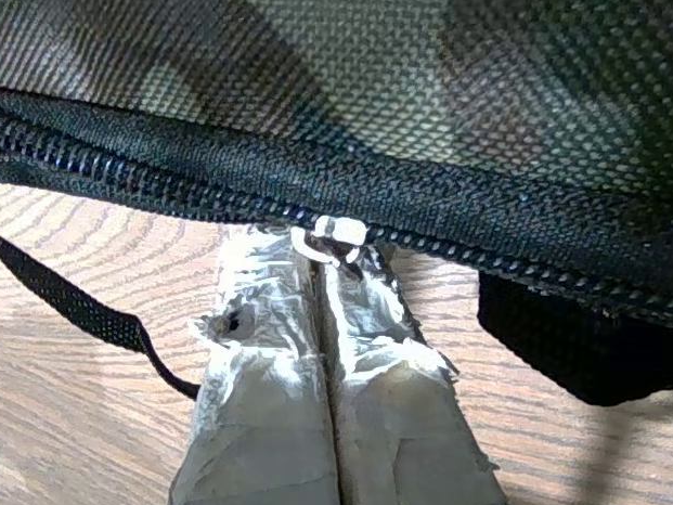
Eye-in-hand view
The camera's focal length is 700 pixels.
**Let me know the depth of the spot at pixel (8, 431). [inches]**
16.4

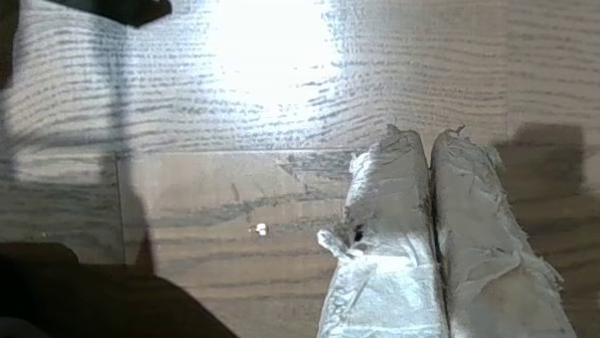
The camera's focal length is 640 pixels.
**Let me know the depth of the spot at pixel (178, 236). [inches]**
22.2

